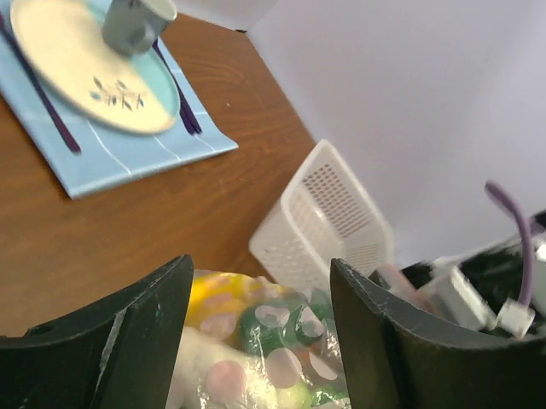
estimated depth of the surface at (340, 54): 922 mm
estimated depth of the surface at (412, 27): 838 mm
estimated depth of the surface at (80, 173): 329 mm
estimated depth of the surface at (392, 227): 1029 mm
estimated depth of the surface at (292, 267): 450 mm
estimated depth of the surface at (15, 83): 320 mm
